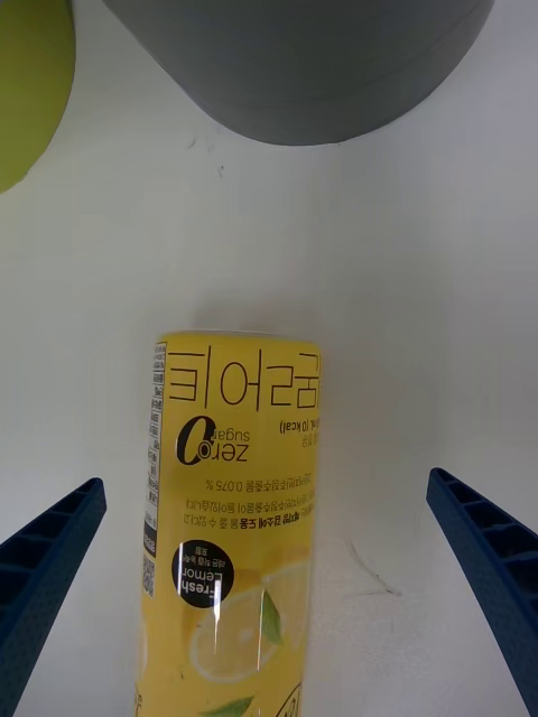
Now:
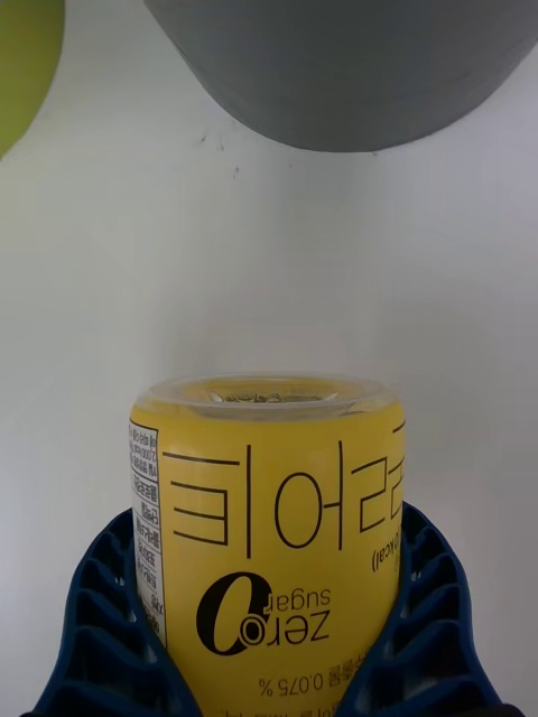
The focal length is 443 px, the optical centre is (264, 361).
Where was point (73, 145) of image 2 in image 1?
[86, 156]
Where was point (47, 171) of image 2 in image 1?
[65, 181]
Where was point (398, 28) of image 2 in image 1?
[320, 39]
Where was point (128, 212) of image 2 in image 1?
[133, 210]
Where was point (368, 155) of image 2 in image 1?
[333, 146]
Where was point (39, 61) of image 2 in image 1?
[56, 89]
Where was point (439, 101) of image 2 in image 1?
[383, 94]
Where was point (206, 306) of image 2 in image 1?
[200, 286]
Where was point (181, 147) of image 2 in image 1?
[175, 151]
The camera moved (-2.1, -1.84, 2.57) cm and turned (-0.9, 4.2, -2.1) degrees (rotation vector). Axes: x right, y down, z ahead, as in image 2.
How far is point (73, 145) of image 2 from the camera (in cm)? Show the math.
Same point in image 1: (86, 156)
Lens distortion: small
Without the rotation = (86, 156) rotated by (0.9, -4.2, 2.1) degrees = (54, 133)
Shift in x = 54 - 73 = -19 px
Pixels from centre = 54 - 264 = -210 px
Depth = (focal length * move right - pixels from centre * move ahead) / shift = (443 * (-2.1) - (-210) * 2.57) / (-19) = (-930.3 - (-539.7)) / (-19) = -390.6 / (-19) = 20.6 cm
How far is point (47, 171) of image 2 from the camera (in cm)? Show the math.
Same point in image 1: (65, 181)
Lens distortion: small
Without the rotation = (65, 181) rotated by (0.9, -4.2, 2.1) degrees = (30, 158)
Shift in x = 30 - 47 = -17 px
Pixels from centre = 30 - 264 = -234 px
Depth = (focal length * move right - pixels from centre * move ahead) / shift = (443 * (-2.1) - (-234) * 2.57) / (-17) = (-930.3 - (-601.38)) / (-17) = -328.92 / (-17) = 19.3 cm
